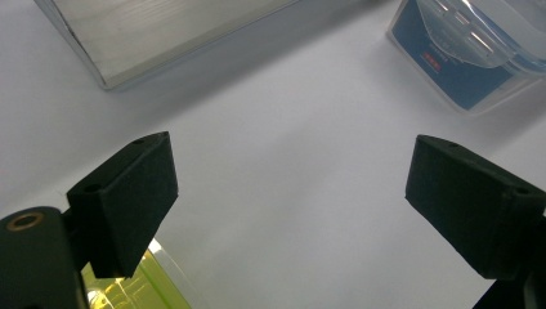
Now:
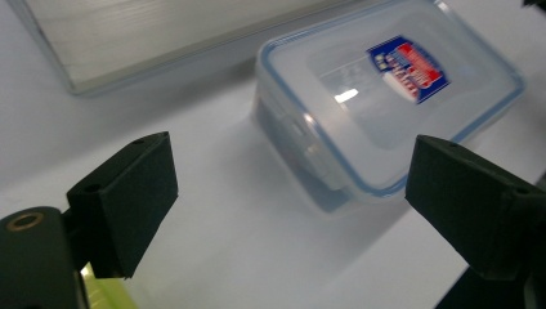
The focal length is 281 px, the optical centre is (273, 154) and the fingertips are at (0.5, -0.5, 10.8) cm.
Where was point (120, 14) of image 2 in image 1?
[142, 7]
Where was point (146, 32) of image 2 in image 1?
[168, 22]
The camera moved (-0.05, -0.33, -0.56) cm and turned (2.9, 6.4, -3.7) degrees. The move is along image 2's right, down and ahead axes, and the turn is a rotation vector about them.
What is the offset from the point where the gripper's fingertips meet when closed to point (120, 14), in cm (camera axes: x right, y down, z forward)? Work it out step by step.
Match in image 1: (142, 7)
Lens distortion: small
With the camera's turn undone = (142, 7) rotated by (-2.9, -6.4, 3.7) degrees = (116, 7)
Shift in y = 7 - 14 = -7 px, too small to triangulate
Estimated depth: about 23.2 cm
Right of the camera: about -12.8 cm
Down from the camera: about -11.7 cm
Offset = (right, down, depth) - fingertips = (-12.8, -11.7, 23.2) - (0.5, -0.5, 10.8) = (-13.3, -11.2, 12.4) cm
Between the fingers? no
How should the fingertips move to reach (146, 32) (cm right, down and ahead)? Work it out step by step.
Match in image 1: (168, 22)
Lens distortion: small
With the camera's turn undone = (168, 22) rotated by (-2.9, -6.4, 3.7) degrees = (142, 26)
Shift in y = 26 - 32 = -6 px, too small to triangulate
Estimated depth: about 23.0 cm
Right of the camera: about -10.5 cm
Down from the camera: about -10.1 cm
Offset = (right, down, depth) - fingertips = (-10.5, -10.1, 23.0) - (0.5, -0.5, 10.8) = (-11.0, -9.6, 12.2) cm
Between the fingers? no
